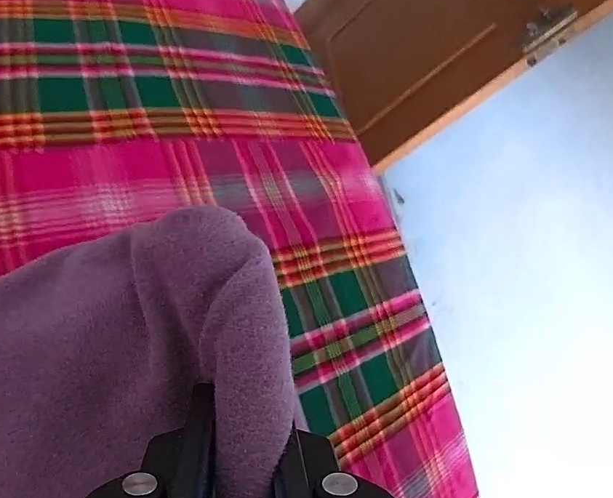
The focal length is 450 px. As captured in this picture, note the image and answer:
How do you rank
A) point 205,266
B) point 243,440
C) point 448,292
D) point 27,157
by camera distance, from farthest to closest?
1. point 448,292
2. point 27,157
3. point 205,266
4. point 243,440

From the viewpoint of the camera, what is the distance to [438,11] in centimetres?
112.2

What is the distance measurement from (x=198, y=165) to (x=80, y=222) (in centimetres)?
10.7

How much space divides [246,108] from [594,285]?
41.93 inches

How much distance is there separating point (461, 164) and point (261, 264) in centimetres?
137.4

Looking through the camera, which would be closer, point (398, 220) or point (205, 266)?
point (205, 266)

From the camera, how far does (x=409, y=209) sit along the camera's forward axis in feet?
4.997

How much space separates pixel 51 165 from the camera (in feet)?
0.833

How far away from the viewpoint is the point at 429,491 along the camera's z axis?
34.9 centimetres

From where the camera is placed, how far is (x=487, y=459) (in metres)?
1.258

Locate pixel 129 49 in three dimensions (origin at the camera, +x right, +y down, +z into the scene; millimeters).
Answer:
(-146, -175, 335)

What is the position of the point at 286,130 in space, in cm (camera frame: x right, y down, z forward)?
(-1.7, -11.2, 41.2)

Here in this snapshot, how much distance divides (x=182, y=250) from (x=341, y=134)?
375 millimetres

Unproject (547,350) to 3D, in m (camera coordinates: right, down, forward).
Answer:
(0.694, 0.270, 1.122)

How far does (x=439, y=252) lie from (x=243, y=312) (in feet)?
4.566

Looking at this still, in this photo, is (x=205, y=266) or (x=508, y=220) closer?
(x=205, y=266)

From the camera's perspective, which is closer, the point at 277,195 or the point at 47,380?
the point at 47,380

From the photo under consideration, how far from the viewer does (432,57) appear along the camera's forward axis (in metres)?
1.119

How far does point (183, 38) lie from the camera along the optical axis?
38.2cm

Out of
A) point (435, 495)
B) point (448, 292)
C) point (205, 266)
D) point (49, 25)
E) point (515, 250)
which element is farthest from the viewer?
point (448, 292)

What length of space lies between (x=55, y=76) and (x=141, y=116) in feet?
0.247

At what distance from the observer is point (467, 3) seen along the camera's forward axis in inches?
40.54

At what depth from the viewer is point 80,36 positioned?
1.010ft
